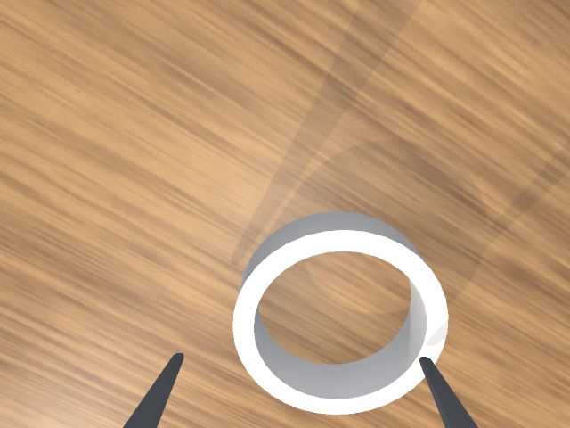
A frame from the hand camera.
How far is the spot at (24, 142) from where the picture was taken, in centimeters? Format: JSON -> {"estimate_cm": 17.4}
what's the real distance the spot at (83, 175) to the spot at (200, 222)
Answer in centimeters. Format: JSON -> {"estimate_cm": 5.6}
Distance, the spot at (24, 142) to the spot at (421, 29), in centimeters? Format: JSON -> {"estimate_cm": 17.5}
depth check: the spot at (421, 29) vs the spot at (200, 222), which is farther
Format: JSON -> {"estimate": "spot at (200, 222)"}
